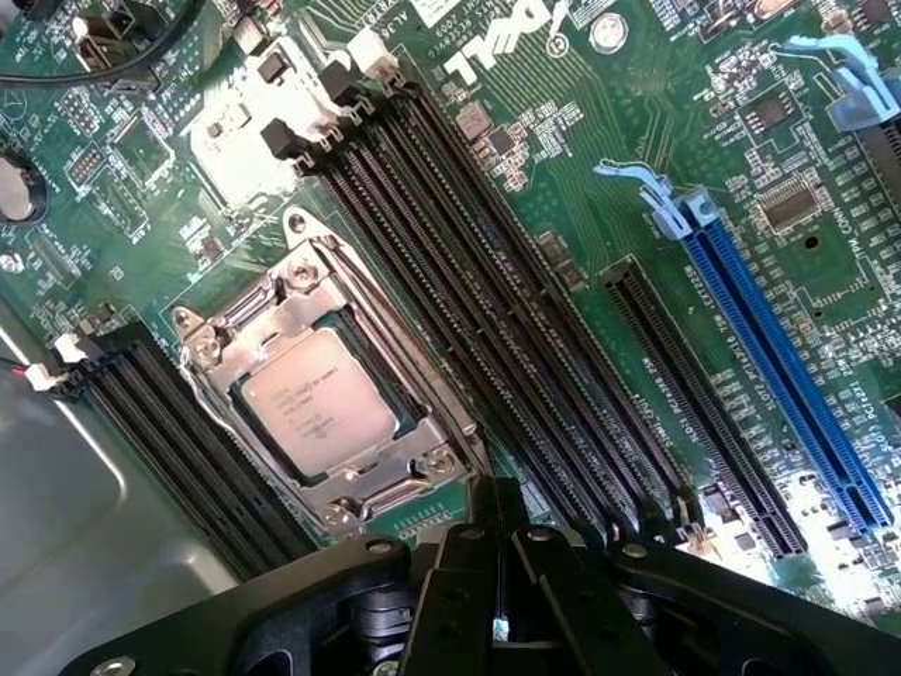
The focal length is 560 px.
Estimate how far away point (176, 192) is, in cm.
16.7
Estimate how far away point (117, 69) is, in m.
0.136
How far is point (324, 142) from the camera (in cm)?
13.5
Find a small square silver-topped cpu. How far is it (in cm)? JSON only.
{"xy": [314, 397], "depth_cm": 16.9}
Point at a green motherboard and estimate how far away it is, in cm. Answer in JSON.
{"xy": [686, 88], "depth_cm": 12.4}
